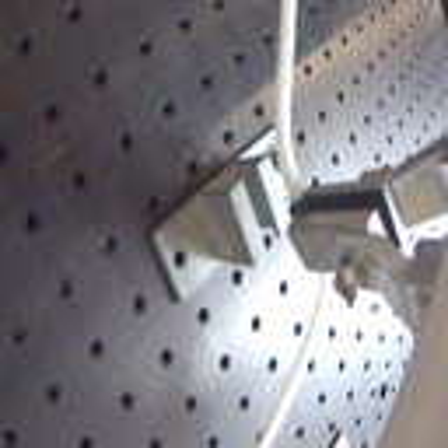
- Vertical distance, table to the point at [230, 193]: 1.1 inches
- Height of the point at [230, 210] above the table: 0.9 inches
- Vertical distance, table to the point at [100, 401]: 0.0 inches
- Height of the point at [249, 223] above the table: 1.1 inches
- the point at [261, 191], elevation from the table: 1.0 inches
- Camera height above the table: 5.9 inches
